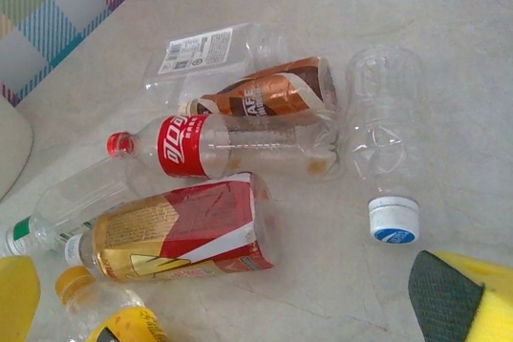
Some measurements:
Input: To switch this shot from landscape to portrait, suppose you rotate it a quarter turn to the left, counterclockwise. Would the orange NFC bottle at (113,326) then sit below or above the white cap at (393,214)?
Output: below
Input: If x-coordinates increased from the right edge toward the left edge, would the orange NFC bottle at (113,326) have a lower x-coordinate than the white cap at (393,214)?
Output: no
